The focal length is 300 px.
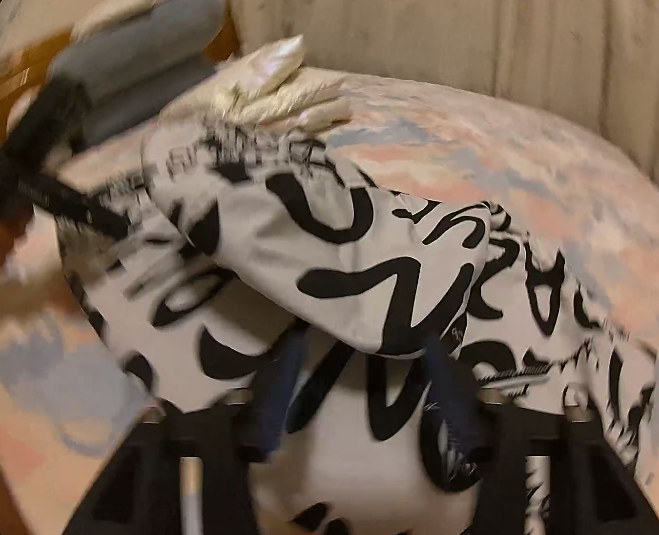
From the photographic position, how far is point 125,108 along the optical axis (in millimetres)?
786

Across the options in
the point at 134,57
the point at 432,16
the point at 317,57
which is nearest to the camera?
the point at 134,57

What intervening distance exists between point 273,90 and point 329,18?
1207 mm

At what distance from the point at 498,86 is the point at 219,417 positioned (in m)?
1.544

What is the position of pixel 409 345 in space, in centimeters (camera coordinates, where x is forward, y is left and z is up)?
(11.7, -3.2, -3.2)

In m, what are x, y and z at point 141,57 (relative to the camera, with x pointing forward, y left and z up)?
(0.706, 0.674, 0.714)

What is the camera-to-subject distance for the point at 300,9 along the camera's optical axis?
1.246 metres

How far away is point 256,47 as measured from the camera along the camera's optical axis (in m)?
1.505

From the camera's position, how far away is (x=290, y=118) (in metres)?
0.525

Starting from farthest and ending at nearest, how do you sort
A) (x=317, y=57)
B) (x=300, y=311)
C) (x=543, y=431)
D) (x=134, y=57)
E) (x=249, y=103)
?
1. (x=317, y=57)
2. (x=134, y=57)
3. (x=249, y=103)
4. (x=300, y=311)
5. (x=543, y=431)

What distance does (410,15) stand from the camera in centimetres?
103.7

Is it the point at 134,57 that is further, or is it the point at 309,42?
the point at 309,42

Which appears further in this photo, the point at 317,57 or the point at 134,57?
the point at 317,57

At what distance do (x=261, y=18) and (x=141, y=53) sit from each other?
1.070 metres

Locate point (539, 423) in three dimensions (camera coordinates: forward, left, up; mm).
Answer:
(57, -54, -42)

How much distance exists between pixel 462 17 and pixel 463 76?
30.7 centimetres

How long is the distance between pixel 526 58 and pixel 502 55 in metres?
0.115

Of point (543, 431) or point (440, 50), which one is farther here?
point (440, 50)

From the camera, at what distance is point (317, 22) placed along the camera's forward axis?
1.263 meters

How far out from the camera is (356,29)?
3.955ft

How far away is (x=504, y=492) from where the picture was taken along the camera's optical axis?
0.039m

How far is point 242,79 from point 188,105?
11.6cm

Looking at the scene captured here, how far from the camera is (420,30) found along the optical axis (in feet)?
3.501
